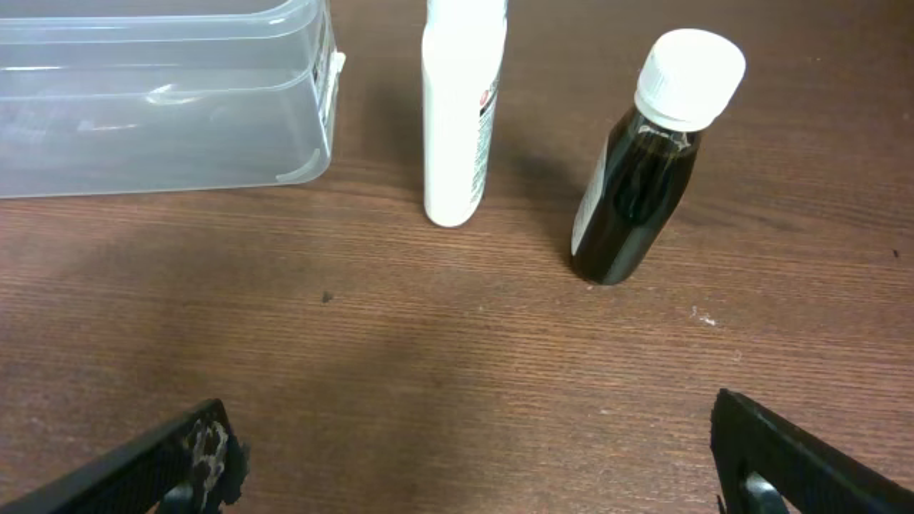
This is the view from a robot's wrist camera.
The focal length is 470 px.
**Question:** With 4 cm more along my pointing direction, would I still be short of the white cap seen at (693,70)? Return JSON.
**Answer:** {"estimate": true}

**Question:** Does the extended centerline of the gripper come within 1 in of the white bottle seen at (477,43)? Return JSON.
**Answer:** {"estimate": false}

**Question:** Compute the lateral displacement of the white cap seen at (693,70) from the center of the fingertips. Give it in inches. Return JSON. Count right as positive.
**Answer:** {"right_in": 3.0}

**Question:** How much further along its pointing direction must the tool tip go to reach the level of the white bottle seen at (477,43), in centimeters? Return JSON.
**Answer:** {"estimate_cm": 11.2}

